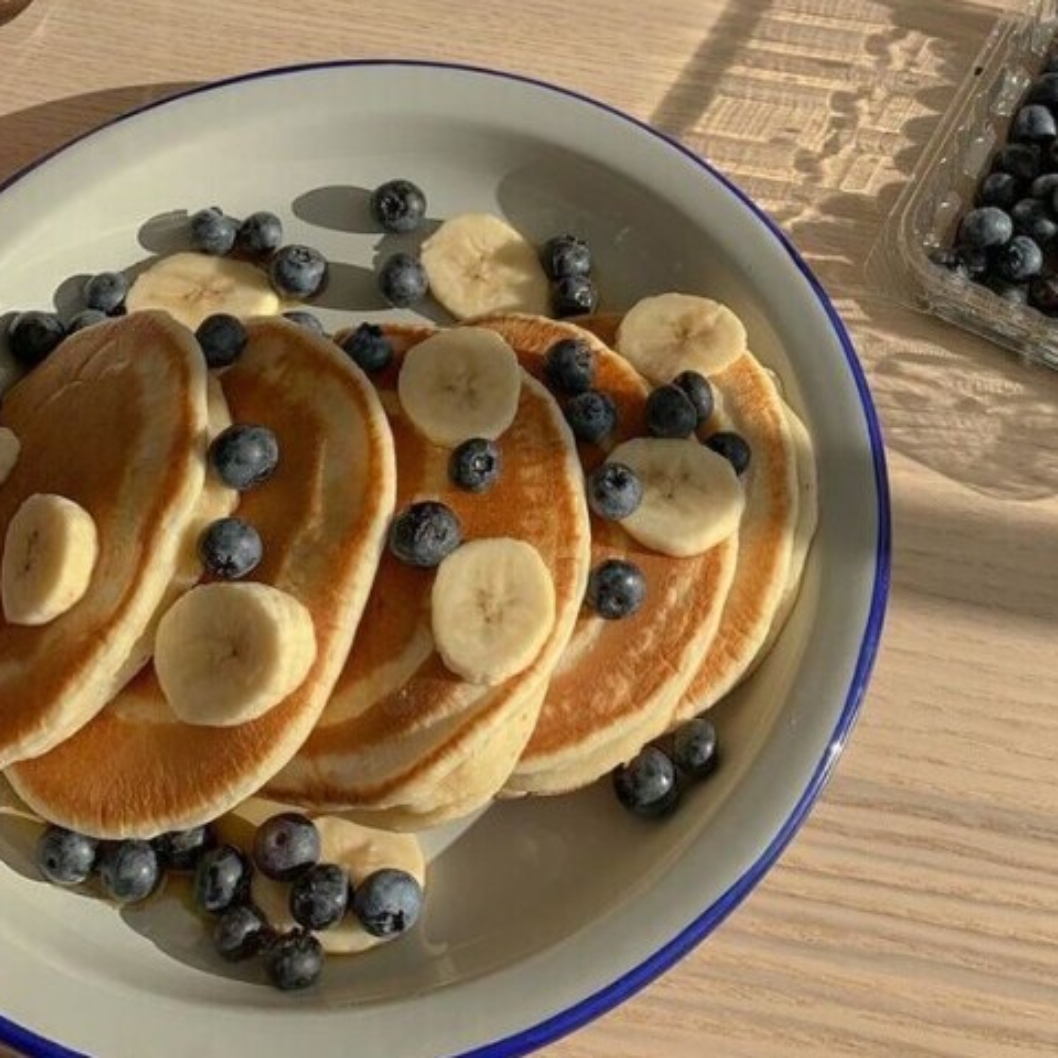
Q1. What depth does the camera see the banana slice located at (331, 851) at, in cm? Just the number.
A1. 49.7

Q2. Looking at this photo, what's the depth of the stack of pancakes, in cm? Just the number.
A2. 47.7

Q3. For this image, determine the depth of the pancake located at (298, 563). [cm] Just the number.
A3. 48.3

Q4. Estimate the distance from the camera to pixel (536, 580). [cm] Just the number.
A4. 47.9

